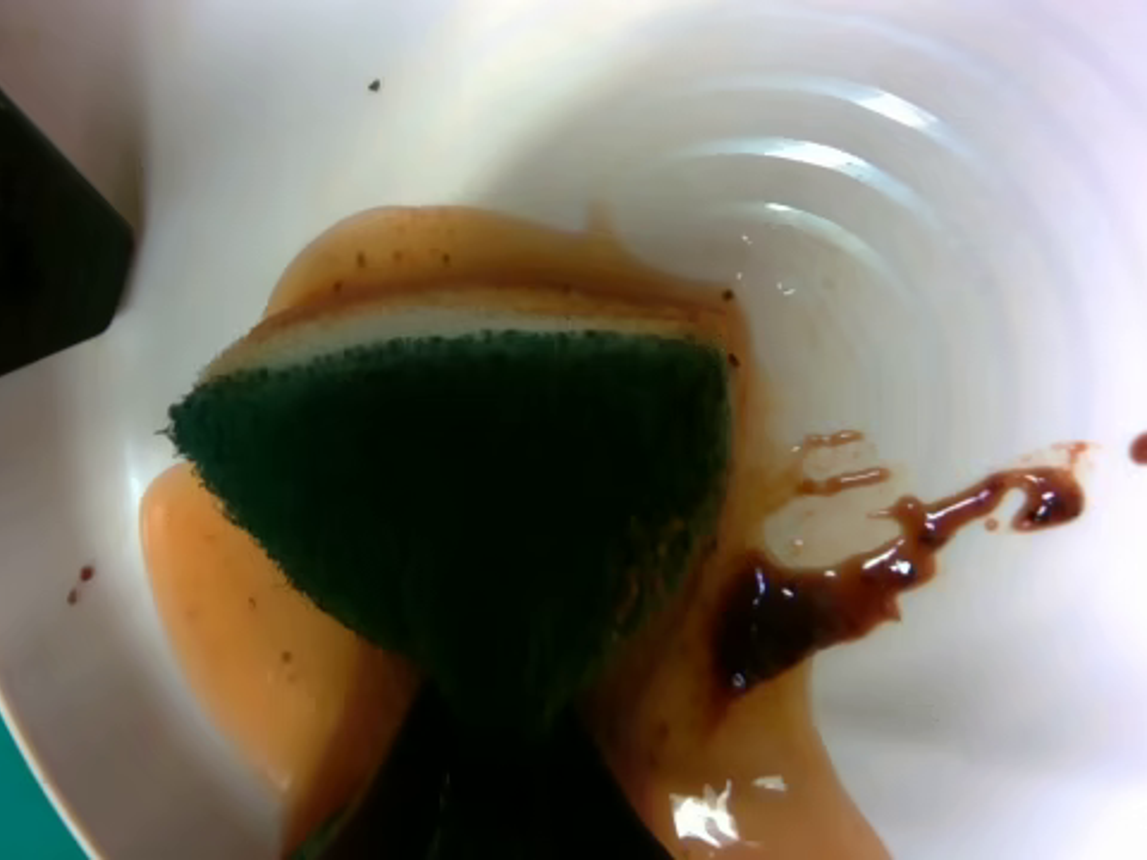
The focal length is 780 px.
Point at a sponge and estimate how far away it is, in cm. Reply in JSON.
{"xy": [457, 443], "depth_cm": 7.1}
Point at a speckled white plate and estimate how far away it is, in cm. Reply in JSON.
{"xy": [957, 175], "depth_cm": 8.2}
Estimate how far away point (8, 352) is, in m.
0.08
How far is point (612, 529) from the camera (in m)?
0.07
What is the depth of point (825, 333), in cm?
8.7
